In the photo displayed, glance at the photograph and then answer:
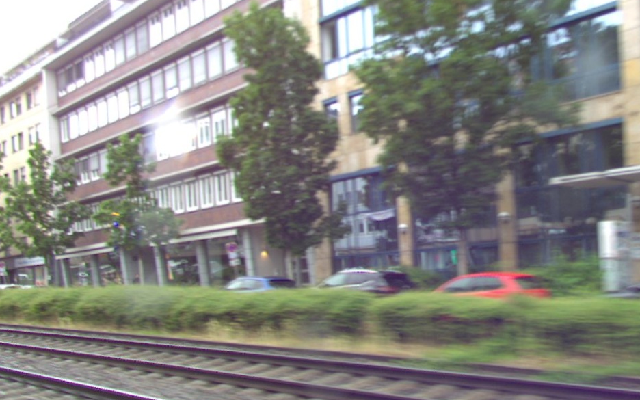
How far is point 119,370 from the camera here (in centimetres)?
1120

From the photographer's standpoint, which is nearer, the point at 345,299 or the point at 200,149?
the point at 345,299

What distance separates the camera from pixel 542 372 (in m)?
8.17

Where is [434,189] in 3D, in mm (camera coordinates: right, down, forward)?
(3623, -332, 21326)

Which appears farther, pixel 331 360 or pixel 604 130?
pixel 604 130

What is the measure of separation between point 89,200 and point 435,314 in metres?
42.2

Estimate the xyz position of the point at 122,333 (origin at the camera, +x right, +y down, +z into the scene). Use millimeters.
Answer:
(-4638, 3136, 17025)

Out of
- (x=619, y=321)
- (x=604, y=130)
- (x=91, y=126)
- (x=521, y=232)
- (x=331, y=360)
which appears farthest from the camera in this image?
(x=91, y=126)

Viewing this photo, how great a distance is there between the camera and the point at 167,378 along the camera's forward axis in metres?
10.2

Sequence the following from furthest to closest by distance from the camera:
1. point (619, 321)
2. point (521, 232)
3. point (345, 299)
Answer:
point (521, 232) → point (345, 299) → point (619, 321)

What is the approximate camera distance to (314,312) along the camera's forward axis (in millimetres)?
12854

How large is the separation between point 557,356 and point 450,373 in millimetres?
1554

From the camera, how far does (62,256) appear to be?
168 feet

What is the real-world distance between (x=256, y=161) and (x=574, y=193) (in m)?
11.5

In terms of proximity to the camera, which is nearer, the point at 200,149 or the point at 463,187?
the point at 463,187

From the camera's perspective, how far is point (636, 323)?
8000 mm

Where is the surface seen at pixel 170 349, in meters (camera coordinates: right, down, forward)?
(-2.88, 2.86, 13.78)

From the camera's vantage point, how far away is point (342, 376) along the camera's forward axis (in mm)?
9549

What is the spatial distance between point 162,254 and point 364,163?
57.5 ft

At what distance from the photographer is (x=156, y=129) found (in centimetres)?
4242

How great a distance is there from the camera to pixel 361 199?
2970 cm

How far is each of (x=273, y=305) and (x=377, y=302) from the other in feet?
8.06

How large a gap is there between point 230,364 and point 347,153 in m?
18.8
